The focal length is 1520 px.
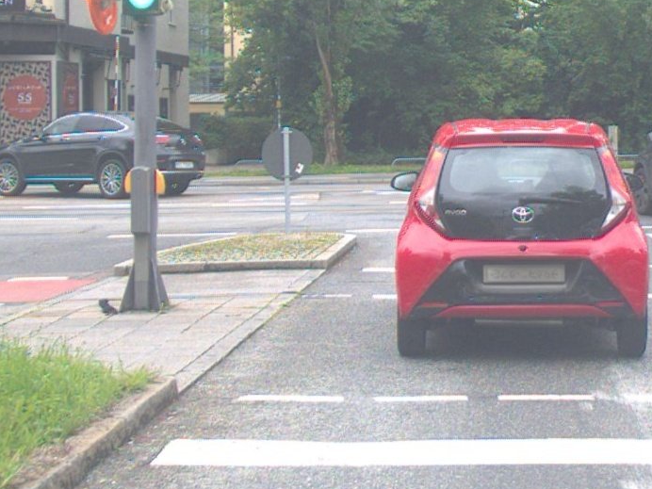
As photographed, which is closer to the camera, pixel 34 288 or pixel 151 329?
pixel 151 329

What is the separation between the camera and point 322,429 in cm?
754

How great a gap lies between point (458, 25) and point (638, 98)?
6354 mm

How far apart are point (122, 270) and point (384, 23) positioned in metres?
33.0

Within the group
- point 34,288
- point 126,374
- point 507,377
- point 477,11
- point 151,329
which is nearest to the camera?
point 126,374

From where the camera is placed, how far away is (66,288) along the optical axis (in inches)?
570

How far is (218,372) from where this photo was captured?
9.20 metres

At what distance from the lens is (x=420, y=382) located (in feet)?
29.1

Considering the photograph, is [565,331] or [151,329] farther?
[151,329]

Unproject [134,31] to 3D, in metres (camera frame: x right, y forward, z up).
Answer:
(-7.81, 63.66, 8.35)

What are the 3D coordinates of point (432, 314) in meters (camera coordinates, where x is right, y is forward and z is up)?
(0.64, 9.15, -0.40)

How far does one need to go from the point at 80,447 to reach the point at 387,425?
1655 millimetres

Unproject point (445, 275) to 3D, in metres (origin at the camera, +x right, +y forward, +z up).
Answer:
(0.71, 9.08, -0.18)

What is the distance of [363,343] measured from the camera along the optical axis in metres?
10.3

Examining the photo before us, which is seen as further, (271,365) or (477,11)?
(477,11)

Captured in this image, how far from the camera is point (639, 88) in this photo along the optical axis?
48636 mm

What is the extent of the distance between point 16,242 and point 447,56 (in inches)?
1189

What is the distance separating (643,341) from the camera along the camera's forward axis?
29.8ft

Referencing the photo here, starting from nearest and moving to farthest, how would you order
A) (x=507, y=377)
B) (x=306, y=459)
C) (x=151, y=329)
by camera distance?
1. (x=306, y=459)
2. (x=507, y=377)
3. (x=151, y=329)

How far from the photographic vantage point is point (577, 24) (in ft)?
161

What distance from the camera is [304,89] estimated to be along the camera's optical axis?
49731 mm

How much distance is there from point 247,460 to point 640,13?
4282 centimetres

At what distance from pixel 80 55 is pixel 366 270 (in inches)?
1560
